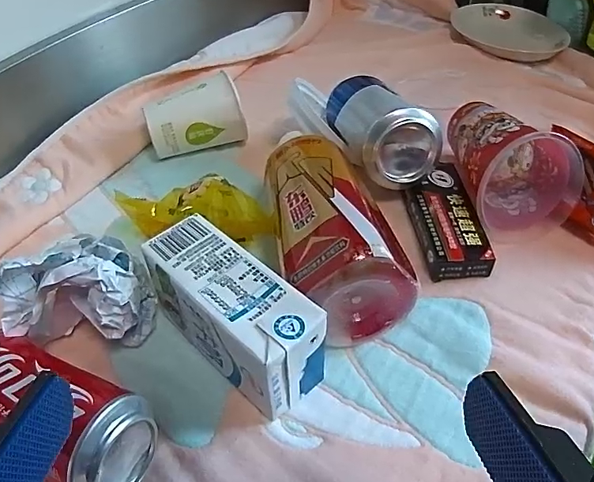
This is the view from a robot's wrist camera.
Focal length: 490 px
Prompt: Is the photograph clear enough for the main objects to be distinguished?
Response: Yes, the main objects are reasonably clear and evenly lit.

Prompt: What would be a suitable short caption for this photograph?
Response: Assorted empty packaging on a patterned blanket

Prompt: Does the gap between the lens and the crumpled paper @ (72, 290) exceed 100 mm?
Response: Yes

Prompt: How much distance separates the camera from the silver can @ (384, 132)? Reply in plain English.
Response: About 329 mm from the camera.

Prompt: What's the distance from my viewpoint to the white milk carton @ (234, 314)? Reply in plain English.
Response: 232 mm or so.

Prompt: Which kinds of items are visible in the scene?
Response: Cans, cups, a bottle, boxes, wrappers and a plate

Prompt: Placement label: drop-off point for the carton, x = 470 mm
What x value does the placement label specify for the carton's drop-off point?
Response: The label specifies an x value of 470 mm.

